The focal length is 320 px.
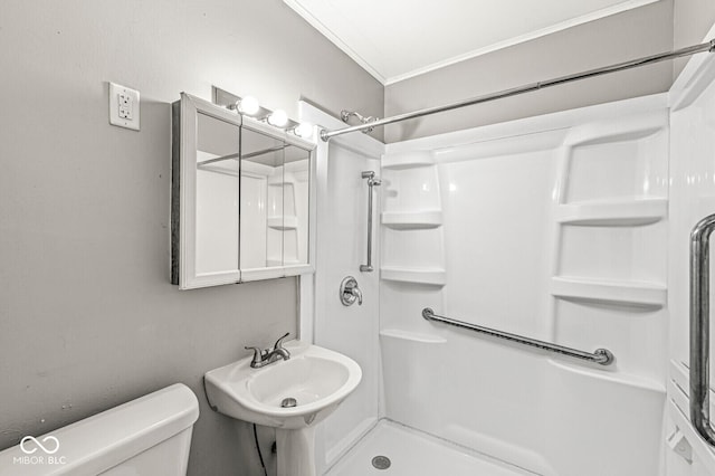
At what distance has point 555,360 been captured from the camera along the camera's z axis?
1684 mm

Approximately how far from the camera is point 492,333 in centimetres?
183

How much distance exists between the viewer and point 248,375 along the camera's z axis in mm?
1241

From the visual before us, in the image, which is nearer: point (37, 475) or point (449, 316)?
point (37, 475)

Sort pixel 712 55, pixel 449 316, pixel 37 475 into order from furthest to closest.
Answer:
pixel 449 316
pixel 712 55
pixel 37 475

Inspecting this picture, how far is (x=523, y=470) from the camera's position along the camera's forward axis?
176cm

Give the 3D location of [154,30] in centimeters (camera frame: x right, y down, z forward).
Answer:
(-65, -67, 104)

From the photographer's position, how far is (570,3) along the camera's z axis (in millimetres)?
1557

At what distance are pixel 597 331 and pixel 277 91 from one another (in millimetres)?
1912

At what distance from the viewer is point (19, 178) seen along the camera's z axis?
80 centimetres

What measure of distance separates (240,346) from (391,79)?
1.95 metres

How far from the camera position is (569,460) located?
165cm

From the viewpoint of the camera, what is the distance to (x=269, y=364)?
1.34 m

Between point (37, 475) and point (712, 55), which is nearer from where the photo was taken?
point (37, 475)

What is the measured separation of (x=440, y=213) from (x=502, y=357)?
898 millimetres

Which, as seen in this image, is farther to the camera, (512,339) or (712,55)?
(512,339)

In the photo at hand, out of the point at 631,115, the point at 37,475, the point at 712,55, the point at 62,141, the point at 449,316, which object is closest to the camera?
the point at 37,475

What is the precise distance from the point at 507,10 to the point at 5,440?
2416 millimetres

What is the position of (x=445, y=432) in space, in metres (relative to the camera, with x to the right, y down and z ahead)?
(0.55, 1.22, 2.02)

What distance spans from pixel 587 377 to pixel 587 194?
2.94ft

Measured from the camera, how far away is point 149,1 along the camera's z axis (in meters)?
1.02

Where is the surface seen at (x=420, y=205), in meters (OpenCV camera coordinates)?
(0.41, -0.21, 2.10)

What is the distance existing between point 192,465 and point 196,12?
163cm
